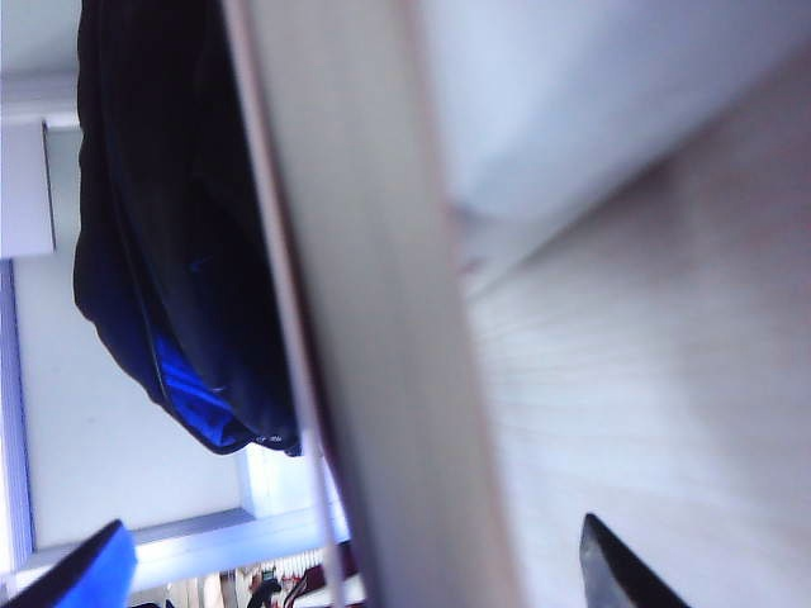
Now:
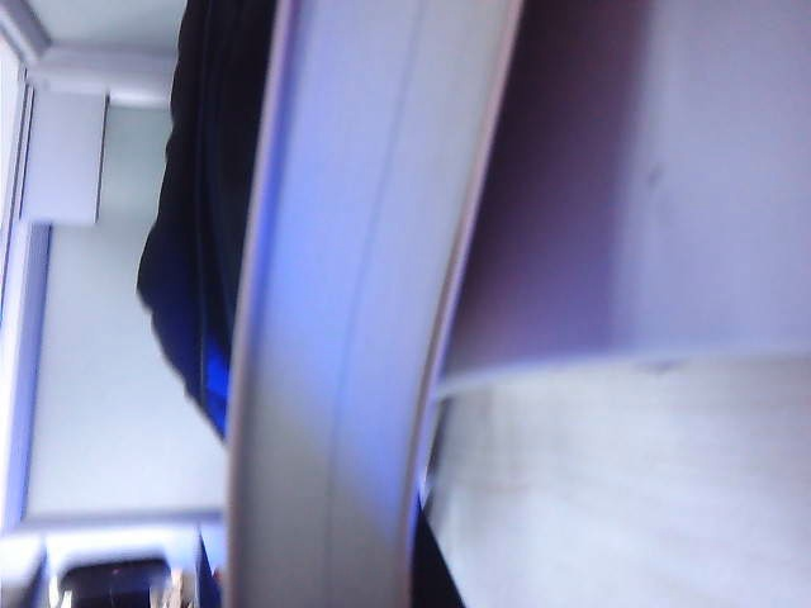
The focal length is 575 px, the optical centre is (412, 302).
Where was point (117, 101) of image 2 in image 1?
[54, 128]
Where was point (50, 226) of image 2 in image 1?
[9, 260]
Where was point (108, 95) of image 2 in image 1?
[44, 123]
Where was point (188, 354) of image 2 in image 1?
[141, 360]
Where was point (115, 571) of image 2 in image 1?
hidden
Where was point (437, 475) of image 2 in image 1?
hidden
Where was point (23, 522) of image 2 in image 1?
[35, 554]
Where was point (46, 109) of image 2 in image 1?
out of view
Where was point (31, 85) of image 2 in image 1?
out of view
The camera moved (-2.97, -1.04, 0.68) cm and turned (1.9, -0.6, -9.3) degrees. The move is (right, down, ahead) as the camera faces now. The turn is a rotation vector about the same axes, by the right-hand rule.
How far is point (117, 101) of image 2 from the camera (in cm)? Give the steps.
Same point in image 1: (54, 128)
Lens distortion: small
With the camera's turn undone = (54, 128) rotated by (-1.9, 0.6, 9.3) degrees = (97, 96)
Parallax in x = 97 − 117 = -20 px
Pixels from centre = 97 − 412 = -315 px
Depth = (focal length × move right − pixels from centre × move ahead) ÷ parallax = (575 × (-2.97) − (-315) × 0.68) ÷ (-20) = (-1707.75 − (-214.2)) ÷ (-20) = -1493.55 ÷ (-20) = 74.7 cm
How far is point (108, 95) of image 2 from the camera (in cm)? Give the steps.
Same point in image 1: (44, 123)
Lens distortion: small
With the camera's turn undone = (44, 123) rotated by (-1.9, 0.6, 9.3) degrees = (88, 89)
Parallax in x = 88 − 108 = -20 px
Pixels from centre = 88 − 412 = -324 px
Depth = (focal length × move right − pixels from centre × move ahead) ÷ parallax = (575 × (-2.97) − (-324) × 0.68) ÷ (-20) = (-1707.75 − (-220.32)) ÷ (-20) = -1487.43 ÷ (-20) = 74.4 cm
